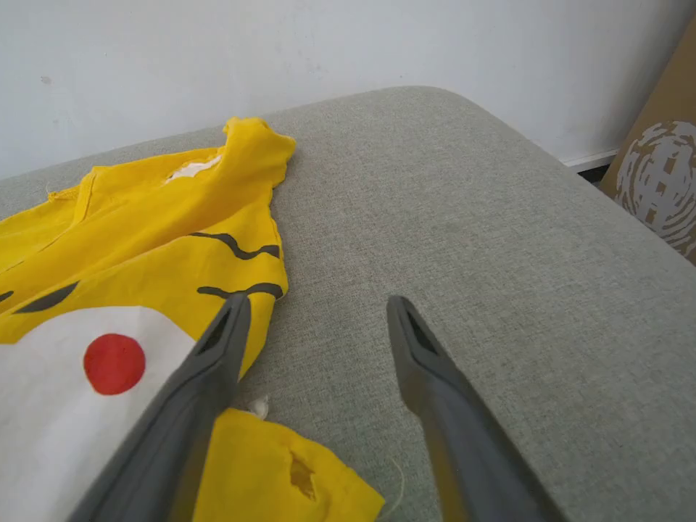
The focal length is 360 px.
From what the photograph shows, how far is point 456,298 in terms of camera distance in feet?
0.625

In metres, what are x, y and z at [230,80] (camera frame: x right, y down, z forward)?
(-0.145, -0.223, 0.428)

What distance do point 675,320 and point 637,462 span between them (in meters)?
0.085

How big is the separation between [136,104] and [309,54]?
220mm

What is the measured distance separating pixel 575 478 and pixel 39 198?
0.382 meters

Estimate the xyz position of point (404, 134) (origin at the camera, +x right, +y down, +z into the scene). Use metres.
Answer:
(0.047, -0.108, 0.310)

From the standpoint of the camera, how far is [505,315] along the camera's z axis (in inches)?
7.31

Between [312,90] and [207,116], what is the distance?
14.2cm

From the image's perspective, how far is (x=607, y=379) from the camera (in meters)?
0.166

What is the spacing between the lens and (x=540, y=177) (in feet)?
0.896

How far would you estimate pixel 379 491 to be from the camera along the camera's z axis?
134mm

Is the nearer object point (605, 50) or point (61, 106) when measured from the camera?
point (61, 106)

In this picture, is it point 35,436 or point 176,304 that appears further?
point 176,304

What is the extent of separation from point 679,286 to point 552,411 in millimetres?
120

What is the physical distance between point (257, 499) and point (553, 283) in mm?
178

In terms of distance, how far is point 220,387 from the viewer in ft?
0.264

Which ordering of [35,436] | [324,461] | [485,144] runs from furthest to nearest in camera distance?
1. [485,144]
2. [324,461]
3. [35,436]

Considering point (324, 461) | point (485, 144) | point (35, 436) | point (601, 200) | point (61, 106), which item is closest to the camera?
point (35, 436)

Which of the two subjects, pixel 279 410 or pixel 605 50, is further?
pixel 605 50

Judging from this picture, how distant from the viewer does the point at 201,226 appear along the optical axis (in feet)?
0.662

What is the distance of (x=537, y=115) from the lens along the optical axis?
615 millimetres

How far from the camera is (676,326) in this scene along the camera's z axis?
18.6 cm

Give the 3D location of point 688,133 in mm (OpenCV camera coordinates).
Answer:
(515, -193, 559)
